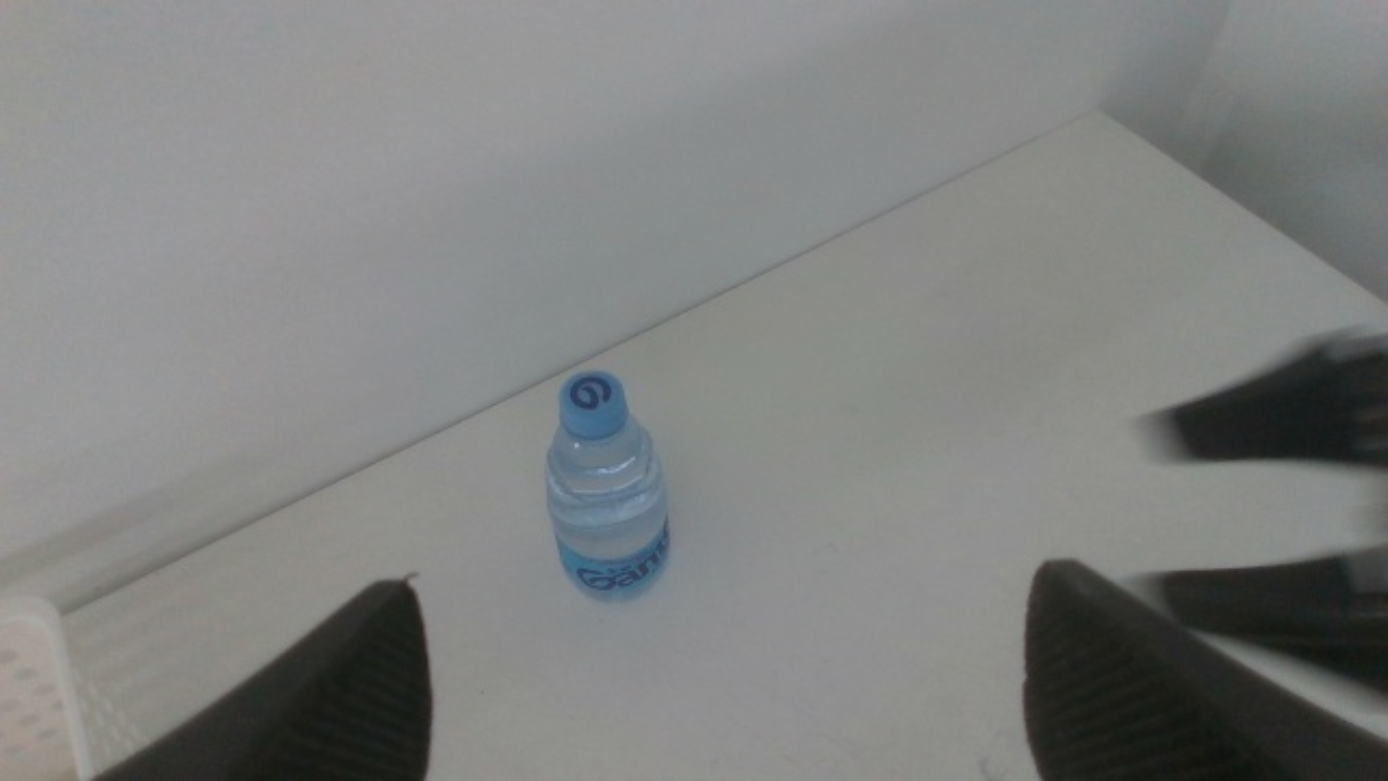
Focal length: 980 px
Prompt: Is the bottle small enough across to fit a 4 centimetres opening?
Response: No.

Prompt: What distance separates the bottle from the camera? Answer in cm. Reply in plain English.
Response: The camera sees the bottle at a depth of 48.7 centimetres.

